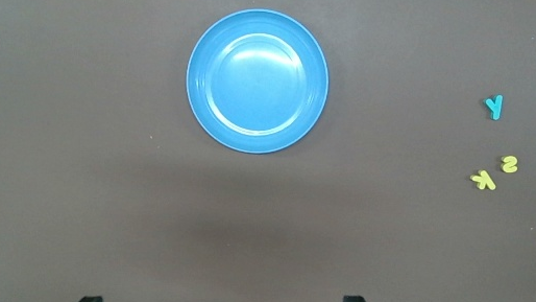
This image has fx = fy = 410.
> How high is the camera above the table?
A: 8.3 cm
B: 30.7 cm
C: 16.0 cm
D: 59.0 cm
D
